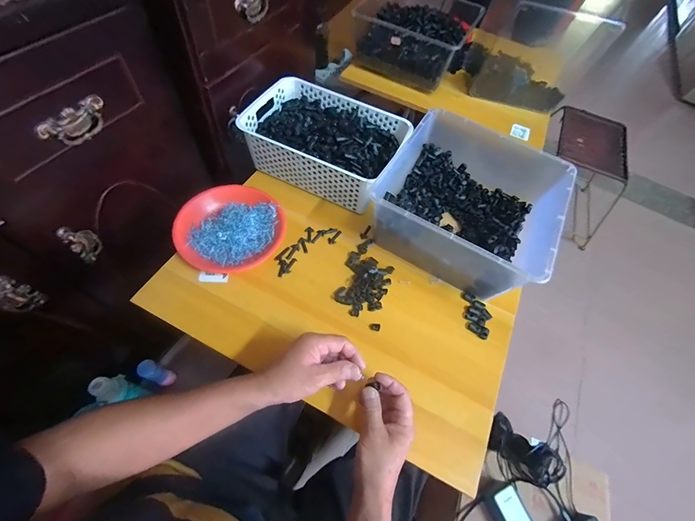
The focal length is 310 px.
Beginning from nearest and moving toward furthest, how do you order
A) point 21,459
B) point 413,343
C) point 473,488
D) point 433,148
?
1. point 21,459
2. point 473,488
3. point 413,343
4. point 433,148

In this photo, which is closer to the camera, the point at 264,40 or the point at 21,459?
the point at 21,459

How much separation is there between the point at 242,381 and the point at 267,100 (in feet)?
1.815

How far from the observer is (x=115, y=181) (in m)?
0.525

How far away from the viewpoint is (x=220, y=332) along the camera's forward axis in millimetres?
511

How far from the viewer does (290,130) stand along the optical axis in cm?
63.3

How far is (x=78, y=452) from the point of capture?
1.062 ft

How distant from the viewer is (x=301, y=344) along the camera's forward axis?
39.9 cm

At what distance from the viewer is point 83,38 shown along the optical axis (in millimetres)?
394

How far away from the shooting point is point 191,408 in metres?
0.361

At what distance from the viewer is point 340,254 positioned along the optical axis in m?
0.603

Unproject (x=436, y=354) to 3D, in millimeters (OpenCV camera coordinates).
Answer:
(154, 162, 540)

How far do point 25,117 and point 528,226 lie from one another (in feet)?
2.599

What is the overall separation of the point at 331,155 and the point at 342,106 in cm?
14.4

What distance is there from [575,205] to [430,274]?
125.3cm

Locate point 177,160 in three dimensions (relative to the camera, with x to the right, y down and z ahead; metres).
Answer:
(-0.324, -0.191, 0.598)

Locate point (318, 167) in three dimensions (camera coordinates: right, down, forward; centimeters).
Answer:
(-5.5, -17.4, 58.8)

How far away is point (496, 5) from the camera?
873 millimetres

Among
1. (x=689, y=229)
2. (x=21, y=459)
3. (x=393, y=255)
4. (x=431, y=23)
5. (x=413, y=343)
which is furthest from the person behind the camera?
(x=689, y=229)

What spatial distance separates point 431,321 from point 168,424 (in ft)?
1.362

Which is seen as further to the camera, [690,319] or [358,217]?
[690,319]

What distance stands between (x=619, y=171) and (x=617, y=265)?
0.825 metres

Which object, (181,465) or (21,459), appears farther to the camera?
(181,465)
